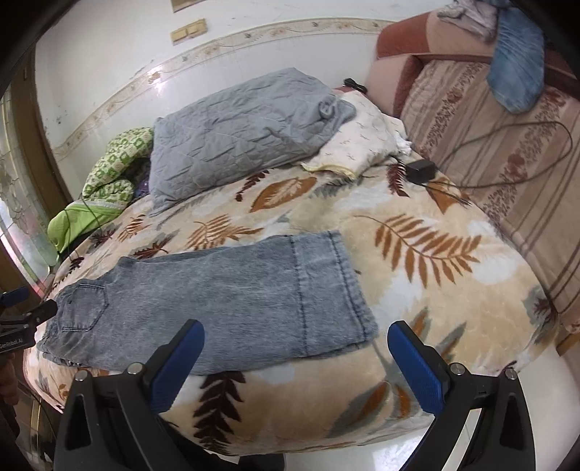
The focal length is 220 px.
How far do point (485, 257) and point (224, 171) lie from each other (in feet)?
1.992

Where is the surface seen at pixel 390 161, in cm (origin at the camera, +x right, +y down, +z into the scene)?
(24.2, -23.8, 48.7)

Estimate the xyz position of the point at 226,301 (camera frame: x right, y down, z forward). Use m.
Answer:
(-0.077, 0.052, 0.245)

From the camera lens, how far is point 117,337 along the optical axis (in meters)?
0.233

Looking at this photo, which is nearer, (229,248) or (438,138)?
(229,248)

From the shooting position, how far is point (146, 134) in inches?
24.58

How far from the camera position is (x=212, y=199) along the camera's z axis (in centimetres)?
54.0

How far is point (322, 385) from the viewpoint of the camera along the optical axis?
7.05 inches

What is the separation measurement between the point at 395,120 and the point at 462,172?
1.063 feet

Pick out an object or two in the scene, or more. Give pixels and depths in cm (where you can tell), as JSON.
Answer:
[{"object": "sofa", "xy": [489, 126]}, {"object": "quilted pillow", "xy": [239, 137], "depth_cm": 51.8}]

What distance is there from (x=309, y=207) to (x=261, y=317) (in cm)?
21.4

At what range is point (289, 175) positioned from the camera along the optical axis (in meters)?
0.547

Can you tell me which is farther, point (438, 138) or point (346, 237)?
point (438, 138)

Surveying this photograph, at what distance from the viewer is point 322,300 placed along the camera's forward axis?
228 millimetres

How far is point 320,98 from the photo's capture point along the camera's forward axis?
47.7cm

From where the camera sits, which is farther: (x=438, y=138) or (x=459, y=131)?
(x=438, y=138)

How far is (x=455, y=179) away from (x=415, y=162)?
3.83 inches

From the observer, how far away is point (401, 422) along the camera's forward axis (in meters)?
0.152
